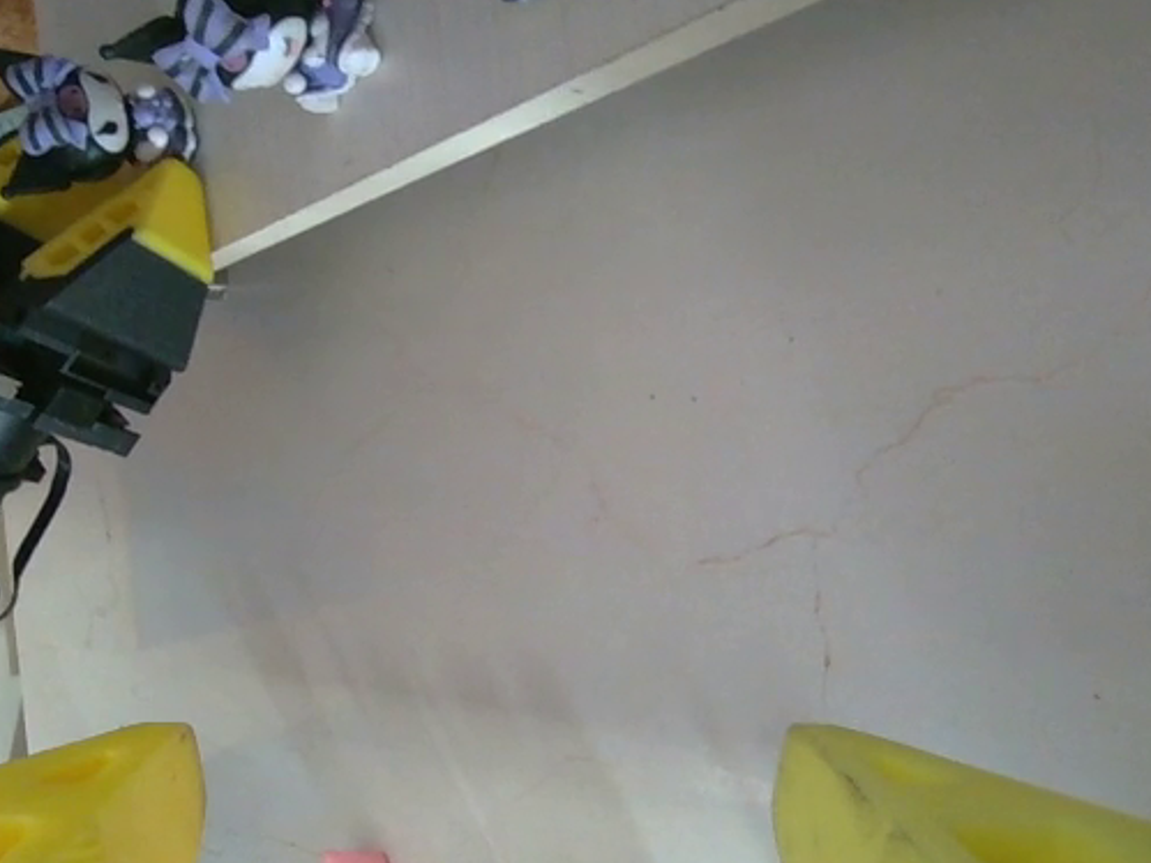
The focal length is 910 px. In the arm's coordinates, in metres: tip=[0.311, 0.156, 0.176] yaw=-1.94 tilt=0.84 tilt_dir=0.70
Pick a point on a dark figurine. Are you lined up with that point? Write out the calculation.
Dark figurine: pixel (247, 28)
Spot straight below the gripper: (981, 540)
Error right in the image ≈ -0.140 m
Error up in the image ≈ 0.122 m
Image right, in the arm's axes = (cos(yaw), sin(yaw)) = (cos(-1.94), sin(-1.94)) = (-0.361, -0.933)
Image up, in the arm's axes = (-sin(yaw), cos(yaw)) = (0.933, -0.361)
Move = error right × image right + error up × image up = -0.140 × (-0.361, -0.933) + 0.122 × (0.933, -0.361) = (0.164, 0.087) m
Goal = tip + move = (0.311, 0.156) + (0.164, 0.087) = (0.475, 0.243) m
Length of the move = √(0.164² + 0.087²) = 0.186 m
Lined up (within 0.02 m)? 0.186 ≥ 0.02, so no
